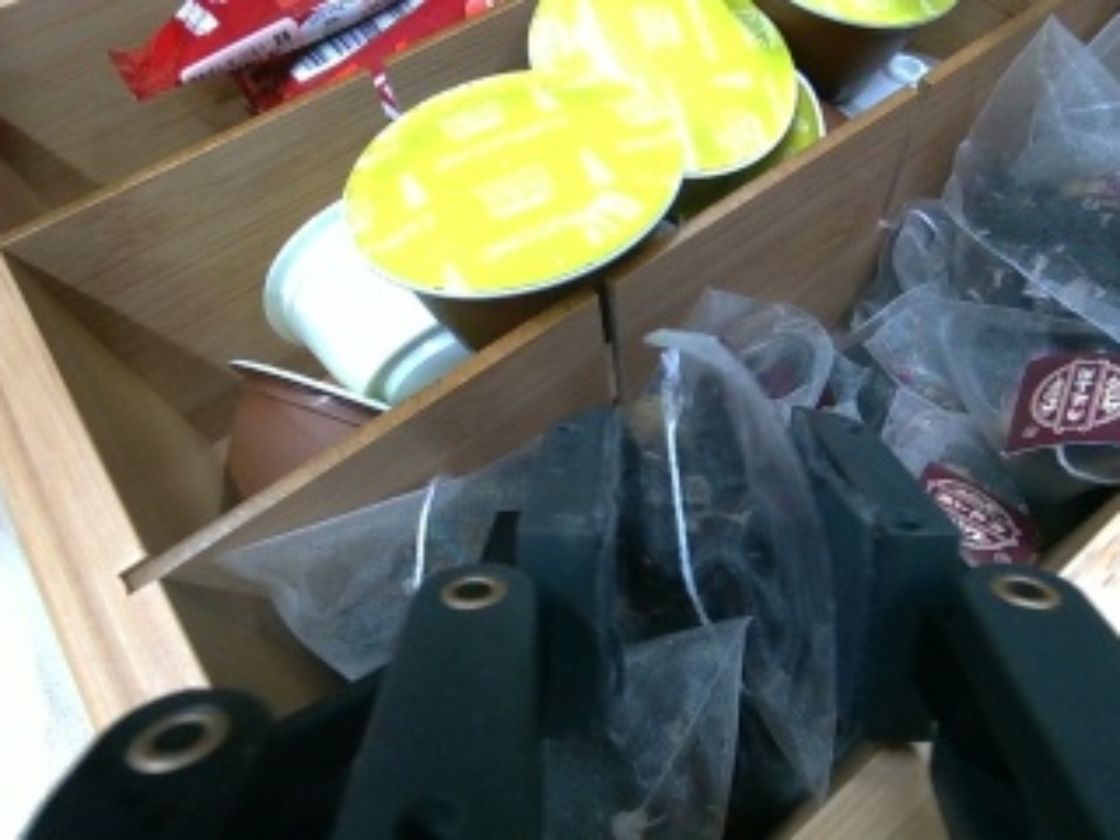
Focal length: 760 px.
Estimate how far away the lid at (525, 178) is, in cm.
11.5
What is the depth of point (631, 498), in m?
0.078
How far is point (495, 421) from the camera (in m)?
0.112
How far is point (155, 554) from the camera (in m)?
0.094
